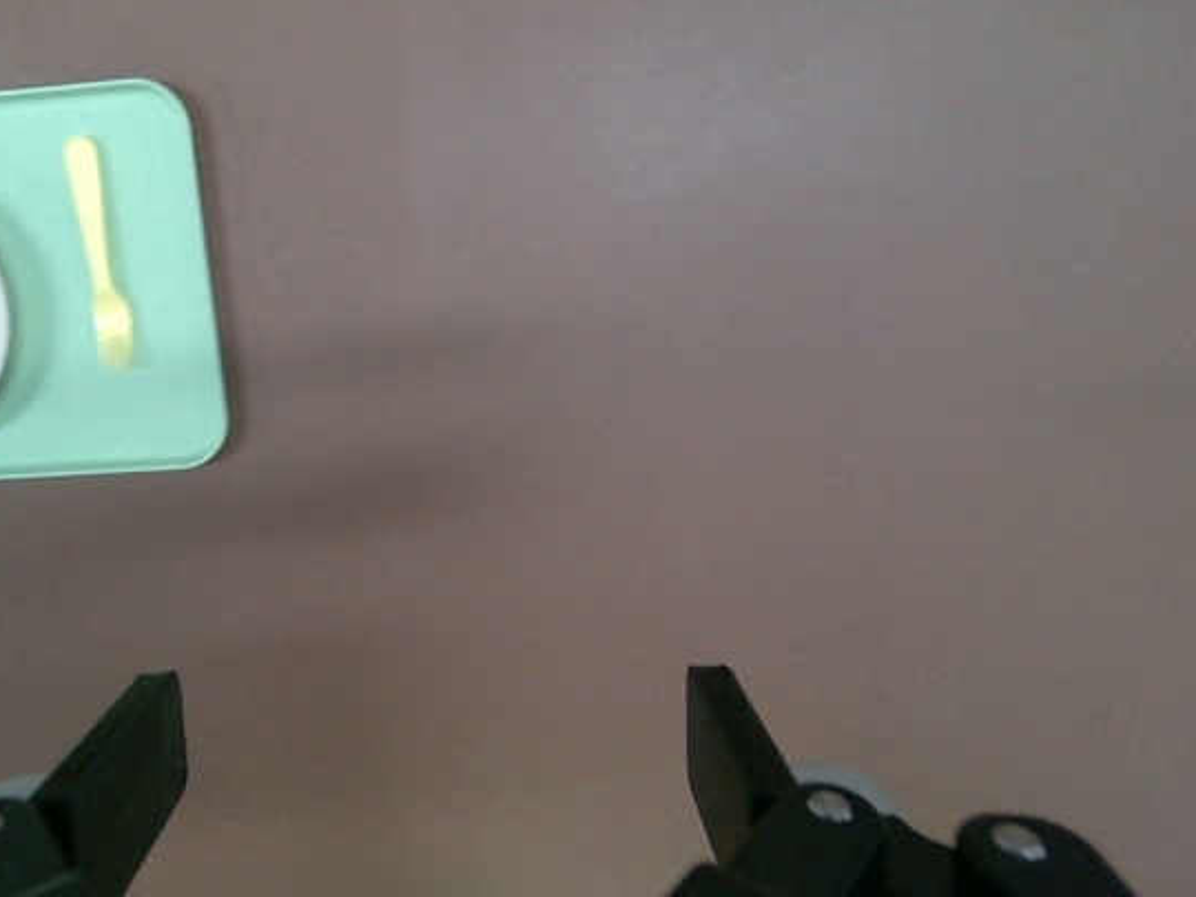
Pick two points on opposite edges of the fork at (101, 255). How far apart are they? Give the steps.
Real size ≈ 16.1 cm
Edges: (81, 135), (121, 369)
Size in the image = sqrt((121 - 81)^2 + (369 - 135)^2) = 237 px
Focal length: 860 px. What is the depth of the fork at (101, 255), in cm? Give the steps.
Distance from the camera = focal length * real size / size in the image = 860 * 16.1 / 237 = 58.4 cm
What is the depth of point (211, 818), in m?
0.667
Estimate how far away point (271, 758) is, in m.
0.655
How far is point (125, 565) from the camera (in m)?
0.633
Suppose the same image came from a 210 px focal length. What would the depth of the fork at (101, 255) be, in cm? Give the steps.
Distance from the camera = focal length * real size / size in the image = 210 * 16.1 / 237 = 14.3 cm
